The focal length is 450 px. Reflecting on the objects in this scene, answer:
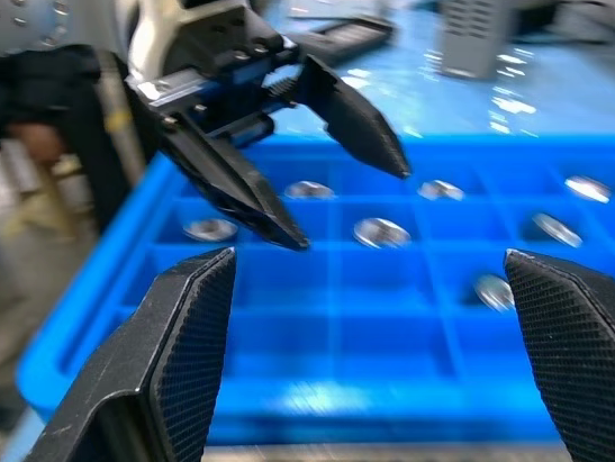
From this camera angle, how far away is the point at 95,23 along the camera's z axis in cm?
22.2

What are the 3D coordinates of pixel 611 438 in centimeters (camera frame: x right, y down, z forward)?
(4.6, 3.2, 6.6)

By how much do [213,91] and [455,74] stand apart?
0.510 meters

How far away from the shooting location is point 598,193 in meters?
0.282

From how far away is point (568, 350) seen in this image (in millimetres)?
77

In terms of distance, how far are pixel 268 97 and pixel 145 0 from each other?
64 millimetres

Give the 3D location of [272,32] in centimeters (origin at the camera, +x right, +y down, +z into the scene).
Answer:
(-1.5, -8.6, 18.8)

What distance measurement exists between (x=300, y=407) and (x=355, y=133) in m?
0.117

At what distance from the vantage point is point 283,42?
0.622 feet

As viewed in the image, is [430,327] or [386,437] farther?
[430,327]

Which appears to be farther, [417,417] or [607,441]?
[417,417]

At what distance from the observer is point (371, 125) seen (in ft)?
0.621

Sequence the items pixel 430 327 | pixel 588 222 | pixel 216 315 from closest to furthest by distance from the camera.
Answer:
pixel 216 315
pixel 430 327
pixel 588 222

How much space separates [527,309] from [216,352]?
0.066 m

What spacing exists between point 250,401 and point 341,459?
0.141 ft

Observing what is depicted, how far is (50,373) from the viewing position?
6.61 inches

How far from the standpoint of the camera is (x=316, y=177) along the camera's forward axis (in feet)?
1.032

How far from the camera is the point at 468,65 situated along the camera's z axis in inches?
22.93

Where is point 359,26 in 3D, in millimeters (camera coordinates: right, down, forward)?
(89, -351, 745)

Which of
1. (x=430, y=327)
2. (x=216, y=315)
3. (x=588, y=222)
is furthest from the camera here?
(x=588, y=222)

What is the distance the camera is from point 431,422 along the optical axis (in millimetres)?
152

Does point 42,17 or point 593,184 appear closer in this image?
point 42,17

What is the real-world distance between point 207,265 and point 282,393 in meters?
0.084
